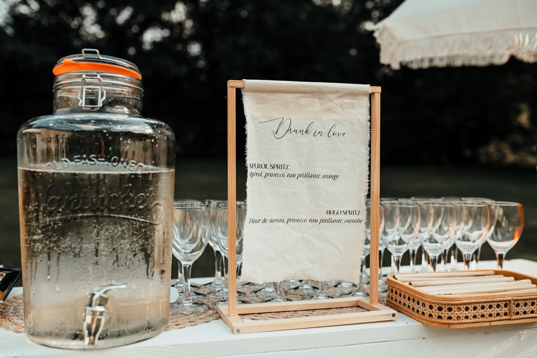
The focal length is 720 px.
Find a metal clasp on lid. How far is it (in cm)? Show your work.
Position in the image: (89, 88)
Endpoints: (90, 108), (95, 49)
Apparent span = sqrt((95 - 90)^2 + (108 - 49)^2) = 59 px
Real span ≈ 7.6 cm
Depth = focal length * real span / apparent span = 720 * 7.6 / 59 = 92.7 cm
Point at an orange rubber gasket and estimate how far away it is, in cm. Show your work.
Position in the image: (93, 67)
Endpoints: (55, 66), (141, 75)
Apparent span = sqrt((141 - 55)^2 + (75 - 66)^2) = 86 px
Real span ≈ 11.3 cm
Depth = focal length * real span / apparent span = 720 * 11.3 / 86 = 94.6 cm
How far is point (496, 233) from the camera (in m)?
1.265
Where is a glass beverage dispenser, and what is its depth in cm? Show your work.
Position in the image: (94, 209)
Endpoints: (94, 347), (97, 51)
Apparent span = sqrt((97 - 94)^2 + (347 - 51)^2) = 296 px
Real span ≈ 38.0 cm
Depth = focal length * real span / apparent span = 720 * 38.0 / 296 = 92.4 cm
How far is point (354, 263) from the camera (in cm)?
109.3
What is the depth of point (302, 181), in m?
1.059
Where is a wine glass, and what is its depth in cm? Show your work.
Position in the image: (189, 247)
Endpoints: (189, 313), (190, 203)
Apparent span = sqrt((190 - 189)^2 + (313 - 203)^2) = 110 px
Real span ≈ 17.0 cm
Depth = focal length * real span / apparent span = 720 * 17.0 / 110 = 111.3 cm
